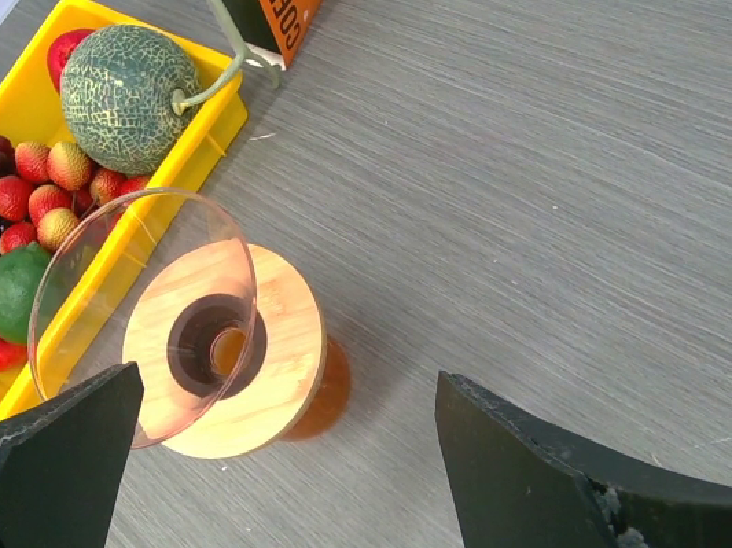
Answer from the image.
tcp to the melon along the approach axis, how far
I need it in cm. Just the number. 32.0
Could you tell me how far to the left or right the melon is from the fingers? I need it in cm. Just the number. Positive means right. -12.9
